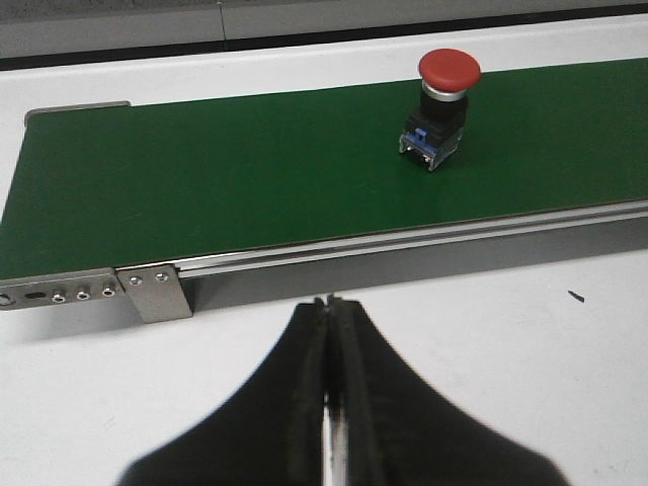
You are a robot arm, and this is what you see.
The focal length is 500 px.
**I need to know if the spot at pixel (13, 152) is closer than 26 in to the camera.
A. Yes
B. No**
A

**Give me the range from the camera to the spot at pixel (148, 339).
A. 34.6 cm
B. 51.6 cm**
A

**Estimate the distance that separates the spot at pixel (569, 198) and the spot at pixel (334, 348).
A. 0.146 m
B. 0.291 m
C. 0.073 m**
B

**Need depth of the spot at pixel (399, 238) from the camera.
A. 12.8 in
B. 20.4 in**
A

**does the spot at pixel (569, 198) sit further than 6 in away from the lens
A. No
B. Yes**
B

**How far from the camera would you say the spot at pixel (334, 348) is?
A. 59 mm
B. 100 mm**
B

